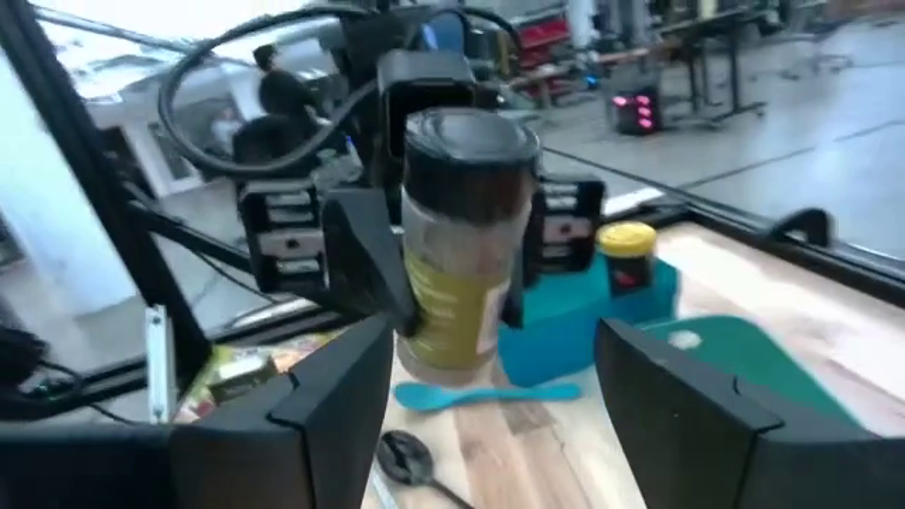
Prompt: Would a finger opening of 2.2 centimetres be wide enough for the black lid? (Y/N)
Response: N

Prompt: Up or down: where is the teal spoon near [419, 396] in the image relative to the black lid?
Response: down

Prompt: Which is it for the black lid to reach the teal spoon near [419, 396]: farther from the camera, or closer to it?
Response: farther

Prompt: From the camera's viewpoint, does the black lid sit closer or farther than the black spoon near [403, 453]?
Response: closer

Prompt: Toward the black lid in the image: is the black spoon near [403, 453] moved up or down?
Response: up

